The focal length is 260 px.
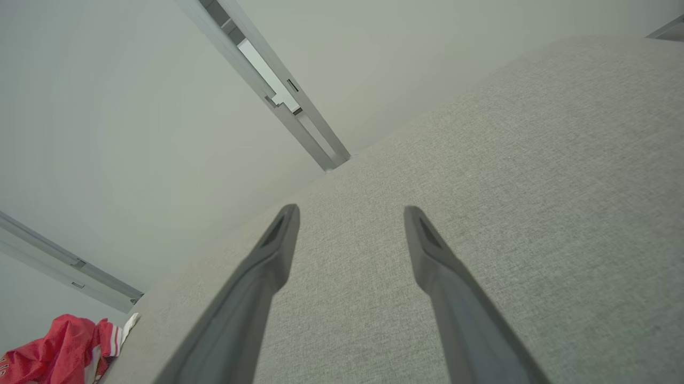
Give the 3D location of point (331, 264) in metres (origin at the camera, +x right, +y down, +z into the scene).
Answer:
(-0.011, 0.077, 0.273)

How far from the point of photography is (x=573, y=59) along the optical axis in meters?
0.29

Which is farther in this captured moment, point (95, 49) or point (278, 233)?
point (95, 49)

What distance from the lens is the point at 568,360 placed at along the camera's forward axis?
13.0cm

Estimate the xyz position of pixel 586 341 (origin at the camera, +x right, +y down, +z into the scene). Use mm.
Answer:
(126, 78, 130)

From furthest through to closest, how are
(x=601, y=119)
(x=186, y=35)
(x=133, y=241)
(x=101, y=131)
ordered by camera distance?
1. (x=133, y=241)
2. (x=101, y=131)
3. (x=186, y=35)
4. (x=601, y=119)

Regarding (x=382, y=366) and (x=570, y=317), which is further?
(x=382, y=366)

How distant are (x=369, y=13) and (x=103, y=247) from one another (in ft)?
3.75

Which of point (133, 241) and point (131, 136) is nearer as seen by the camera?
point (131, 136)

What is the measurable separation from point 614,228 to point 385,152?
26.4 cm

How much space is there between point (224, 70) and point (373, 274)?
0.62 m

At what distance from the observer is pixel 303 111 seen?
0.68 metres

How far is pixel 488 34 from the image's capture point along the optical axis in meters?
0.59

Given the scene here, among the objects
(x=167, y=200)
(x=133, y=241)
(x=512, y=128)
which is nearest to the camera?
(x=512, y=128)

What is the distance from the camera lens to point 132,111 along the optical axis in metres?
0.67

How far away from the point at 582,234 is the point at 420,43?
572 millimetres

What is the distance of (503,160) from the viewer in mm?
241

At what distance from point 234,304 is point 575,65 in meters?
0.39

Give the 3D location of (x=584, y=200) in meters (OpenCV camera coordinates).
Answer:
(0.166, 0.006, 0.176)

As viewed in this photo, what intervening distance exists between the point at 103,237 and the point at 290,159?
0.74 m

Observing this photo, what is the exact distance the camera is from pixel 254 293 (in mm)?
71

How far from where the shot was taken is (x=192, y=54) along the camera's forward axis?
23.86 inches

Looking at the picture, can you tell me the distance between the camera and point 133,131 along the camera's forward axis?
2.286ft
